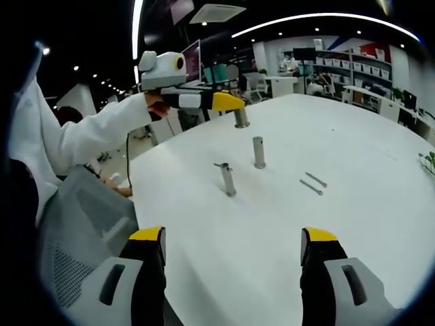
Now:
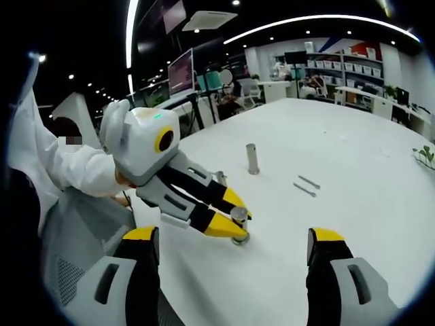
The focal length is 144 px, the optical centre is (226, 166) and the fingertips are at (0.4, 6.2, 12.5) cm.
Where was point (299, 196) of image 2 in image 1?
[305, 194]
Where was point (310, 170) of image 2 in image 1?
[317, 167]
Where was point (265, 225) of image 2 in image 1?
[269, 221]
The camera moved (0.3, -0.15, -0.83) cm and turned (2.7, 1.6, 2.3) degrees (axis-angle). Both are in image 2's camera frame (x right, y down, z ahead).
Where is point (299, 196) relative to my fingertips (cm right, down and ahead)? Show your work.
Match in image 1: (305, 194)
Lens distortion: too large to triangulate
Estimated depth: about 22.9 cm
Right of the camera: about 12.9 cm
Down from the camera: about 5.4 cm
From the fingertips = (right, down, depth) - fingertips = (12.9, 5.4, 22.9) - (0.4, 6.2, 12.5) = (12.5, -0.8, 10.4) cm
Between the fingers? no
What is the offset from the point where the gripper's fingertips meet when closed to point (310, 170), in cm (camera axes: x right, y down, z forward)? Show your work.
Match in image 1: (317, 167)
Lens distortion: too large to triangulate
Estimated depth: about 27.7 cm
Right of the camera: about 18.5 cm
Down from the camera: about 0.9 cm
From the fingertips = (right, down, depth) - fingertips = (18.5, 0.9, 27.7) - (0.4, 6.2, 12.5) = (18.1, -5.3, 15.2) cm
Between the fingers? no
